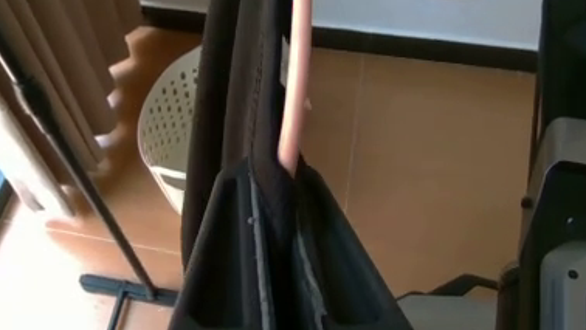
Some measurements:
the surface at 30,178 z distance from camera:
1.23 m
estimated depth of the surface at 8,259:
1.36 m
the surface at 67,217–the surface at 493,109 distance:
1.37 m
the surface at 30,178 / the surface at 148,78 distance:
0.63 m
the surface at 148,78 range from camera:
1.74 m
